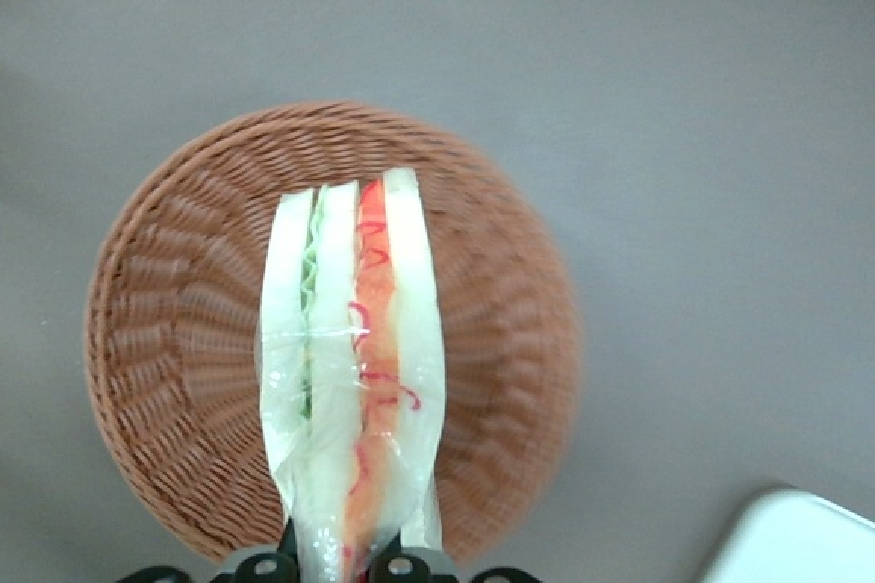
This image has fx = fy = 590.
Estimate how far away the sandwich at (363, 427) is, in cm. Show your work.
Physical size ≈ 4.3 cm
Opposite edges: (264, 431), (443, 424)
Apparent size = √((443 − 264)² + (431 − 424)²) = 179 px
Distance from the camera = focal length × physical size ÷ apparent size = 590 × 4.3 ÷ 179 = 14.2 cm
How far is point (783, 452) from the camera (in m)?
0.383
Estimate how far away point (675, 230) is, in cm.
37.0
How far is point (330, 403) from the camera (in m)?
0.140
